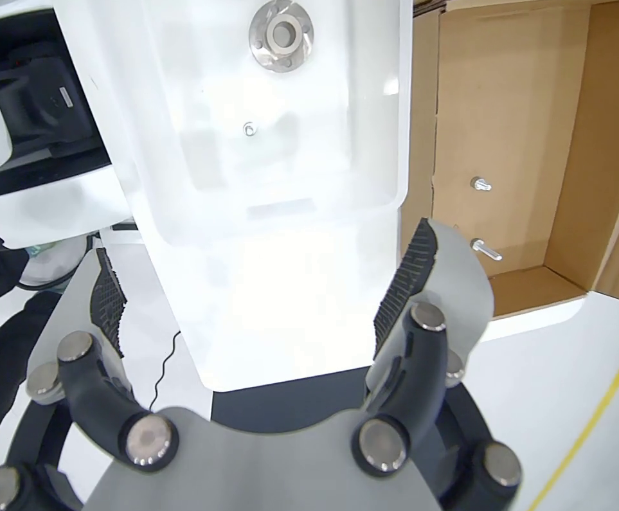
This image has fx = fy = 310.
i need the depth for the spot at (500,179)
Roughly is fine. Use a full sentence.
From the lens, the spot at (500,179) is about 37 centimeters away.
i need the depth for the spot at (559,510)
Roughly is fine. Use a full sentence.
From the lens, the spot at (559,510) is about 313 centimeters away.
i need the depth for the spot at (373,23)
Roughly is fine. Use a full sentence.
From the lens, the spot at (373,23) is about 26 centimeters away.
